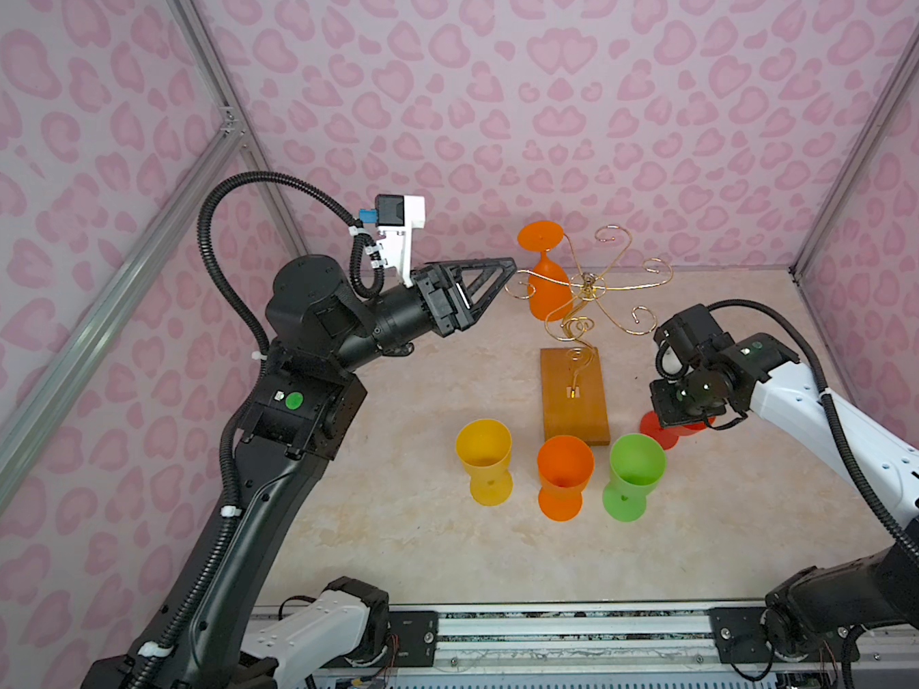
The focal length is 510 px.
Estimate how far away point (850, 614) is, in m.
0.558
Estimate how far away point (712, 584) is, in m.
0.799
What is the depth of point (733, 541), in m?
0.845
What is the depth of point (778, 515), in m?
0.867
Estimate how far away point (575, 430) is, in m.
0.950
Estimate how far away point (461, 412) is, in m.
0.997
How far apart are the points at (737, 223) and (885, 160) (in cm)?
29.3
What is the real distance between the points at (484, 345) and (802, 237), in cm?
78.7
